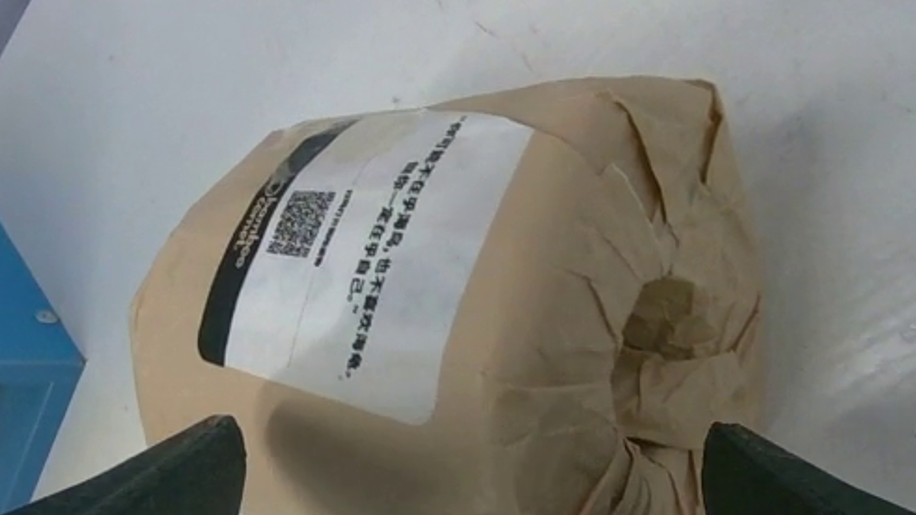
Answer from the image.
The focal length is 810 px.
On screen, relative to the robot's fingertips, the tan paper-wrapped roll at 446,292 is higher.
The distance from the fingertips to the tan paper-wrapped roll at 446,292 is 1.3 inches.
